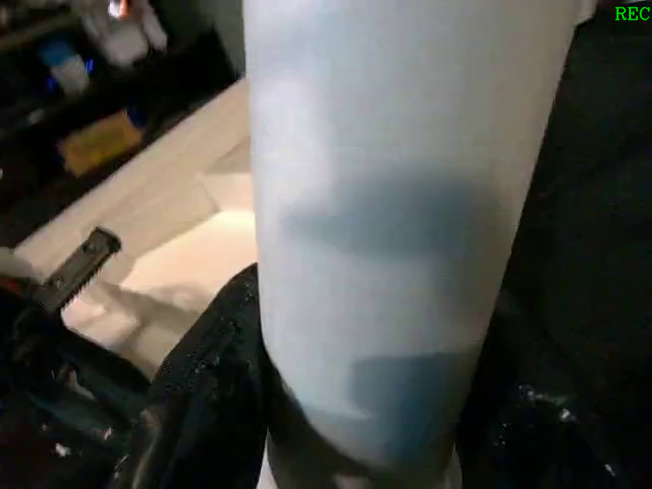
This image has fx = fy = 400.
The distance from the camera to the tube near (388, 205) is 0.048 meters.
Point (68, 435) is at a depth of 0.182 meters.
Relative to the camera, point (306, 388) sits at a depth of 0.066 meters.
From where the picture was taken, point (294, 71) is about 0.046 meters away.
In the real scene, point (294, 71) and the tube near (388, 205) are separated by 0.019 meters, point to point.
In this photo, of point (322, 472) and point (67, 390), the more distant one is point (67, 390).
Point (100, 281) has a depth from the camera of 0.324 meters.
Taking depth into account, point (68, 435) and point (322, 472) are 0.164 meters apart.
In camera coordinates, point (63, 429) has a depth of 0.182 meters.
